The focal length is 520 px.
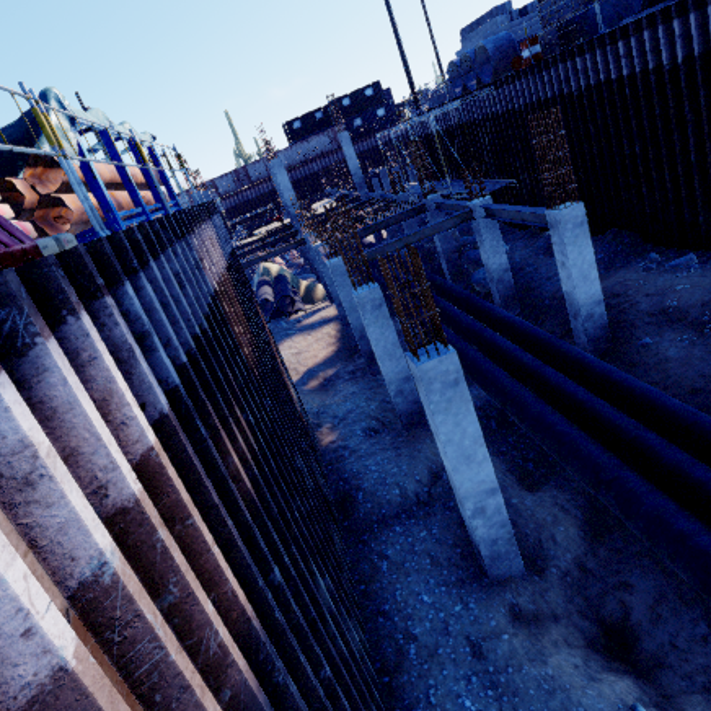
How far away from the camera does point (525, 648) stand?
804 cm

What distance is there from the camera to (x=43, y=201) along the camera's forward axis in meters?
5.83

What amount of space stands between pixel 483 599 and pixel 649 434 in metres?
3.83

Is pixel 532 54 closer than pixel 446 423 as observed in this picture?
No

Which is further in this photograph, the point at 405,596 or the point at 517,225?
the point at 517,225

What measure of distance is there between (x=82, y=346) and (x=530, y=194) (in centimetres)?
2326

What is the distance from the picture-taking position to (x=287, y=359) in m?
23.3

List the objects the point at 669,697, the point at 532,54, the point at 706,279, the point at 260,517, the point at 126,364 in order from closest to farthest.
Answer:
the point at 126,364
the point at 260,517
the point at 669,697
the point at 706,279
the point at 532,54

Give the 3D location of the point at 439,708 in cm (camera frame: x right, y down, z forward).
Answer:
(114, 494, 746)

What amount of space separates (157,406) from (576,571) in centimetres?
875

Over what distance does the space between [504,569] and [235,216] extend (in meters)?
55.2

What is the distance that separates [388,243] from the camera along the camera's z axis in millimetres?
17355

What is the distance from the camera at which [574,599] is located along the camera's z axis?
9.22 m

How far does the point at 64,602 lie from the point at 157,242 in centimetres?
423

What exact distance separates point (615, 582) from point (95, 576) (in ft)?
30.9

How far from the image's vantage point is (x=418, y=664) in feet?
26.7

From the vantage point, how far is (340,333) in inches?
958

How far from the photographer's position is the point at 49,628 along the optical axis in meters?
1.62

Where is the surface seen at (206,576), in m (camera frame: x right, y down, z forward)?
(-0.97, 1.43, 3.29)

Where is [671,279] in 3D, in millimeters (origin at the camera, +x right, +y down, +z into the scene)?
(8082, -1970, 14446)

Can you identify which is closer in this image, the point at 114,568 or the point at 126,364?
the point at 114,568

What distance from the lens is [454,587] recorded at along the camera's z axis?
30.3 feet

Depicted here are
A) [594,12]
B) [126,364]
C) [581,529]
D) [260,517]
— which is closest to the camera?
[126,364]
